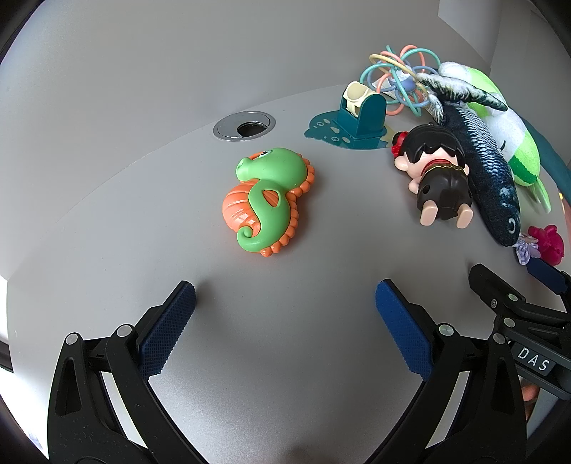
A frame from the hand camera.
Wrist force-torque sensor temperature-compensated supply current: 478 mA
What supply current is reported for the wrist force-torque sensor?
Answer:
478 mA
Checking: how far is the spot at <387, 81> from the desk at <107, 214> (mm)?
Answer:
359 millimeters
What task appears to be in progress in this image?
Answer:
The gripper appears to be approaching a green and orange toy in order to pick it up.
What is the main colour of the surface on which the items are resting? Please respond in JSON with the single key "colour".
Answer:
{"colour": "grey"}
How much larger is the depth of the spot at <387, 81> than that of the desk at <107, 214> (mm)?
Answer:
83 millimeters
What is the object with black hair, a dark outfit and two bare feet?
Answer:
A small doll figure
